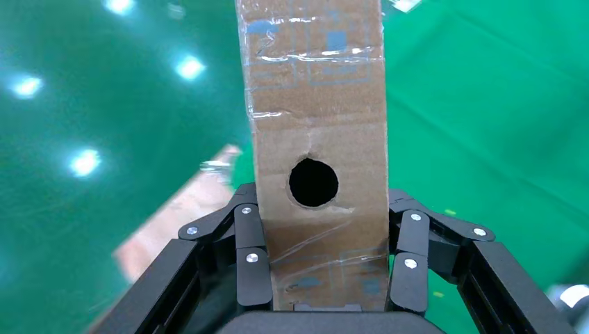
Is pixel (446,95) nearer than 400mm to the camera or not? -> no
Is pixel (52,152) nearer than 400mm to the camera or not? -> no
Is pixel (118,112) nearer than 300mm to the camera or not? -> no
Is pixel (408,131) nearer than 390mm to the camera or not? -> no
